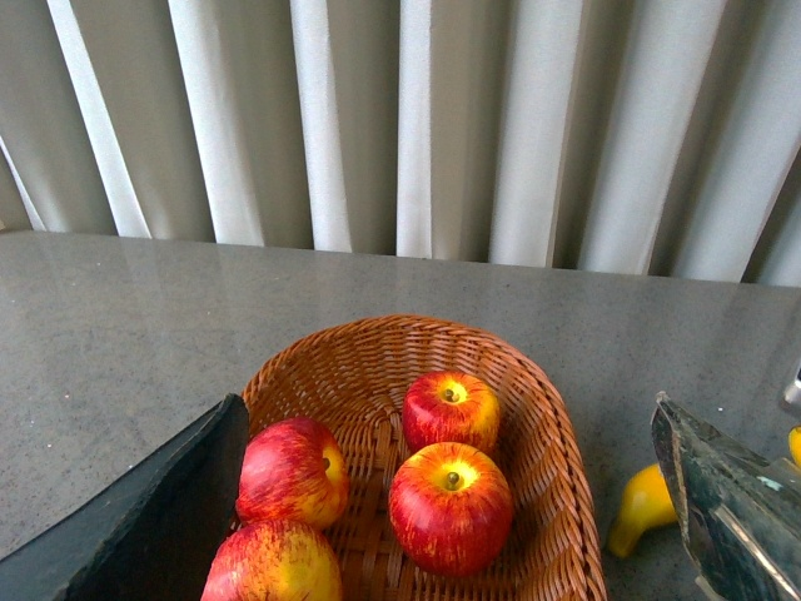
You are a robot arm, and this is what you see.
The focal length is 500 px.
How far is it from the fingertips to the banana located at (646, 506)? Give it in inches. Roughly is fine. Answer in JSON.

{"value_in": 12}

In gripper-forward terms, how far away is the red apple located at (448, 406) from the tips? Give it in inches. Roughly is fine. Answer in JSON.

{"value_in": 7}

What is the depth value of the apple basket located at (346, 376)? Give it in inches. Roughly is fine. Answer in JSON.

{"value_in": 17}

From the jaws, how far left or right is the apple basket? Give it in inches. Roughly is fine. Answer in JSON. Positive means right.

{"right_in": -2}

is the red apple located at (448, 406) on the gripper's right side
Answer in JSON.

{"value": true}

